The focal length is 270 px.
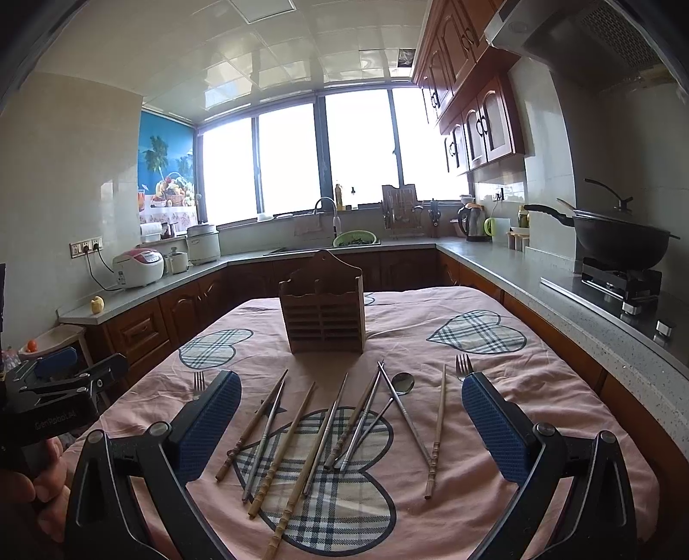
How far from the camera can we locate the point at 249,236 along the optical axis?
228.4cm

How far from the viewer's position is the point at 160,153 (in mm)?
1627

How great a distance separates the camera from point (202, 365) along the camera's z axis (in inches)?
18.01

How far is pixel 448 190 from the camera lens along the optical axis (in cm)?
215.8

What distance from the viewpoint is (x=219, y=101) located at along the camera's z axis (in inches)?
69.98

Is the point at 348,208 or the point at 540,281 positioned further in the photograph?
the point at 348,208

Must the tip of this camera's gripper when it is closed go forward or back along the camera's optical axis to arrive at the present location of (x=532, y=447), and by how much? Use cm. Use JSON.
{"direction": "back", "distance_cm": 7.5}

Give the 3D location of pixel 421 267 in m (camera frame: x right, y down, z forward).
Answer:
(0.459, -0.178, 1.645)

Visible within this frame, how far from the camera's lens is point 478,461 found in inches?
8.38

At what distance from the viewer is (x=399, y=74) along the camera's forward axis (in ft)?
5.609

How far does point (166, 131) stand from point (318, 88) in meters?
1.465

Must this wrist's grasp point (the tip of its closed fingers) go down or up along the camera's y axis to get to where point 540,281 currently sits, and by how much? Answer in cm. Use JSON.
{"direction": "up", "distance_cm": 7.5}

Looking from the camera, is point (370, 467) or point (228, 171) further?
point (228, 171)

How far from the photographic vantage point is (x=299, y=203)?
2.331 metres

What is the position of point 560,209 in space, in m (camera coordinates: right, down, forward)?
(0.772, -0.316, 0.706)

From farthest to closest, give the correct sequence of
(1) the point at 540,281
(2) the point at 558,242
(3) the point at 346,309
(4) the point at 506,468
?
(2) the point at 558,242 > (1) the point at 540,281 > (3) the point at 346,309 > (4) the point at 506,468

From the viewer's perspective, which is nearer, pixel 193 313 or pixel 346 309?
pixel 346 309

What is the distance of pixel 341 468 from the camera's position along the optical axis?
0.234 meters

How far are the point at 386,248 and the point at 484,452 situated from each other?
58.43 inches

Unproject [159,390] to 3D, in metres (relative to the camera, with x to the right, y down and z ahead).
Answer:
(-0.346, 0.173, 0.369)

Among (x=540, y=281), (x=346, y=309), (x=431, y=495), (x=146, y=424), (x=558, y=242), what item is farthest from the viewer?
(x=558, y=242)

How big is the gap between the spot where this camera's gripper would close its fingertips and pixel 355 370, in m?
0.310

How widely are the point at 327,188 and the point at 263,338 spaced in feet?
6.486

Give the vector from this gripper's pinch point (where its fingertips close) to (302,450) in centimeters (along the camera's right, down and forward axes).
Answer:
(-5.6, 14.3, 13.6)

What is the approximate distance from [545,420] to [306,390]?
0.341 metres

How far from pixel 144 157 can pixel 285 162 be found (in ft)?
4.341

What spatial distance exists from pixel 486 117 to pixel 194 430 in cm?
158.3
